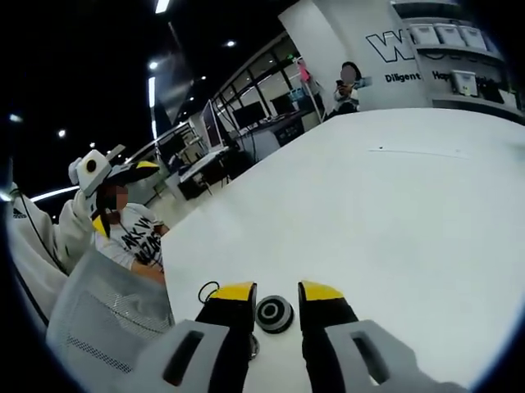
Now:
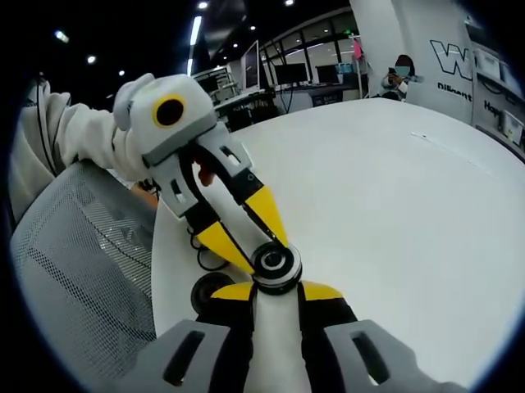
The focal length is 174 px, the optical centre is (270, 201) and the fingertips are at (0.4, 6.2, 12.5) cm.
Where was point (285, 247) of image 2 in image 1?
[277, 300]
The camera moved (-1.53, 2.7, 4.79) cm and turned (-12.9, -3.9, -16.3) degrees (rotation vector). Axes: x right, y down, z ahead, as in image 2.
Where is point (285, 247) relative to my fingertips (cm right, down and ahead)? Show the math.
In image 1: (277, 300)
Lens distortion: too large to triangulate
Depth by eye ≈ 13.1 cm
Right of the camera = (x − centre x) × depth / focal length = (285 − 270) × 13.1 / 174 = 1.1 cm
Down from the camera = (y − centre y) × depth / focal length = (247 − 201) × 13.1 / 174 = 3.5 cm
Offset = (right, down, depth) − fingertips = (1.1, 3.5, 13.1) − (0.4, 6.2, 12.5) = (0.7, -2.7, 0.6) cm
Between the fingers? no
